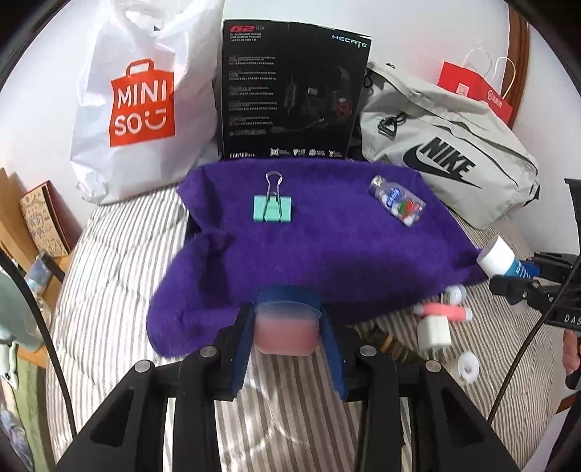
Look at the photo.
<question>quick check: pixel <314, 83> or pixel <287, 335> closer to cam?</question>
<answer>pixel <287, 335></answer>
<question>From the camera's viewpoint, is pixel <369, 169> closer in than pixel <219, 301>? Yes or no?</question>
<answer>no</answer>
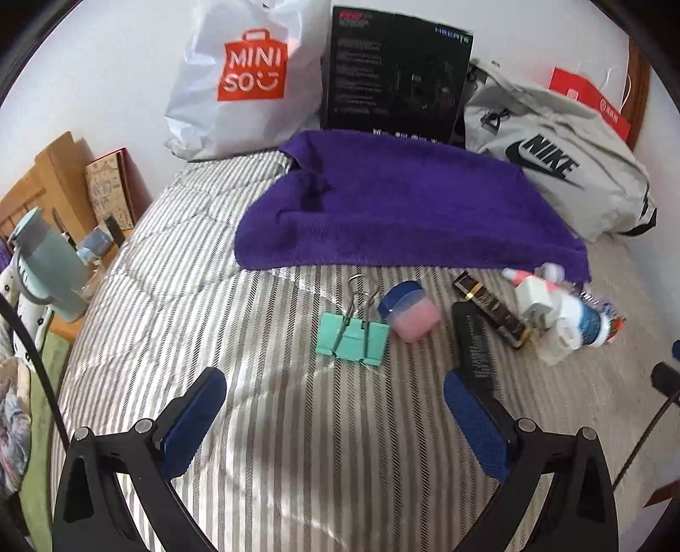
<question>quick check: pixel <431, 314> or pixel <148, 201> closer to cam?</question>
<answer>pixel <431, 314></answer>
<question>From the camera's viewpoint, is pixel <264, 132> closer in than pixel <423, 452>? Yes or no?</question>
<answer>no</answer>
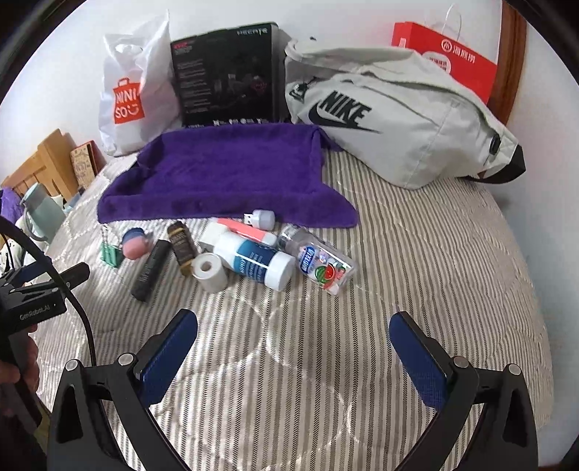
<question>quick check: pixel <225, 300> or pixel <144, 221> closer to cam?</question>
<answer>pixel <225, 300></answer>
<question>From the camera's viewpoint, is pixel <384, 167> closer in than pixel <293, 338>? Yes or no?</question>
<answer>no</answer>
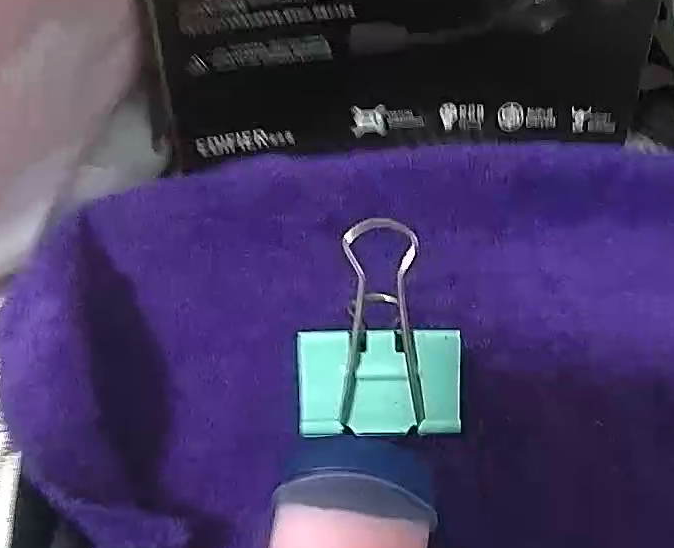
<question>quick check: pixel <586, 298> or pixel <445, 338> closer to cam?</question>
<answer>pixel <445, 338></answer>
<question>From the camera's viewpoint, is pixel <429, 419> closer in than pixel <587, 337>? Yes or no?</question>
<answer>yes</answer>
